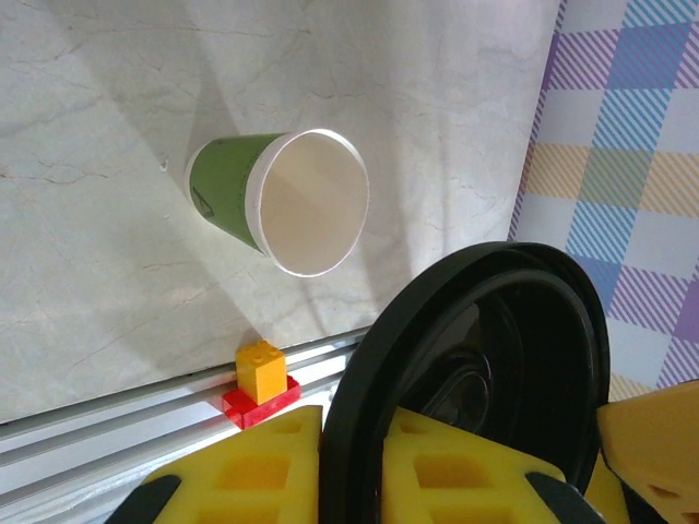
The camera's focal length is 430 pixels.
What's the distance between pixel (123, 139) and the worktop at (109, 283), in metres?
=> 0.09m
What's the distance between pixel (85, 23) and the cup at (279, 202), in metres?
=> 0.16m
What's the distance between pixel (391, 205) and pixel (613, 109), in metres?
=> 0.45m
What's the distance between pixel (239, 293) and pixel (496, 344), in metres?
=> 0.28m
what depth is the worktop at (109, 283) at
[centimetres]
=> 28cm
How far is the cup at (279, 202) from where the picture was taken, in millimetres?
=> 325mm
